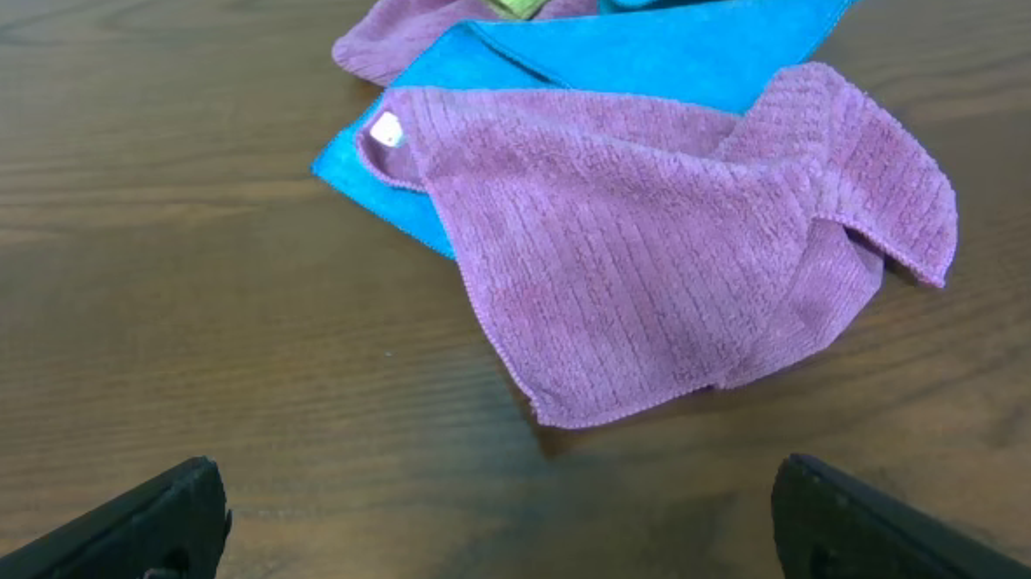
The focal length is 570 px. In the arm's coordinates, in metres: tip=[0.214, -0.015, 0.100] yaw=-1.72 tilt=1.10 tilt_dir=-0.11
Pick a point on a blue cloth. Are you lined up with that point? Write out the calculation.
Blue cloth: at (698, 53)
Where the gripper would land if it went straight down: below the picture
Offset right in the picture ≈ 0.104 m
Offset up in the picture ≈ 0.257 m
Picture right, in the arm's axes = (cos(yaw), sin(yaw)) = (cos(-1.72), sin(-1.72)) = (-0.149, -0.989)
Picture up, in the arm's axes = (-sin(yaw), cos(yaw)) = (0.989, -0.149)
Move = offset right × picture right + offset up × picture up = 0.104 × (-0.149, -0.989) + 0.257 × (0.989, -0.149) = (0.239, -0.141) m
Target = tip + move = (0.214, -0.015) + (0.239, -0.141) = (0.453, -0.156) m
Distance to move = √(0.239² + (-0.141)²) = 0.277 m
Lined up (within 0.02 m)? 0.277 ≥ 0.02, so no
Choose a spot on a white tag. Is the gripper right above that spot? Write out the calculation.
White tag: at (384, 138)
Where the gripper would land if it went straight down: below the picture
Offset right in the picture ≈ -0.064 m
Offset up in the picture ≈ 0.214 m
Picture right, in the arm's axes = (cos(yaw), sin(yaw)) = (cos(-1.72), sin(-1.72)) = (-0.149, -0.989)
Picture up, in the arm's axes = (-sin(yaw), cos(yaw)) = (0.989, -0.149)
Move = offset right × picture right + offset up × picture up = -0.064 × (-0.149, -0.989) + 0.214 × (0.989, -0.149) = (0.221, 0.031) m
Target = tip + move = (0.214, -0.015) + (0.221, 0.031) = (0.435, 0.016) m
Distance to move = √(0.221² + 0.031²) = 0.223 m
Lined up (within 0.02 m)? 0.223 ≥ 0.02, so no
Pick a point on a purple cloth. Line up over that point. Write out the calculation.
Purple cloth: at (374, 40)
Where the gripper would land if it went straight down: below the picture
Offset right in the picture ≈ -0.087 m
Offset up in the picture ≈ 0.332 m
Picture right, in the arm's axes = (cos(yaw), sin(yaw)) = (cos(-1.72), sin(-1.72)) = (-0.149, -0.989)
Picture up, in the arm's axes = (-sin(yaw), cos(yaw)) = (0.989, -0.149)
Move = offset right × picture right + offset up × picture up = -0.087 × (-0.149, -0.989) + 0.332 × (0.989, -0.149) = (0.341, 0.037) m
Target = tip + move = (0.214, -0.015) + (0.341, 0.037) = (0.555, 0.022) m
Distance to move = √(0.341² + 0.037²) = 0.343 m
Lined up before moving (within 0.02 m)? 0.343 ≥ 0.02, so no
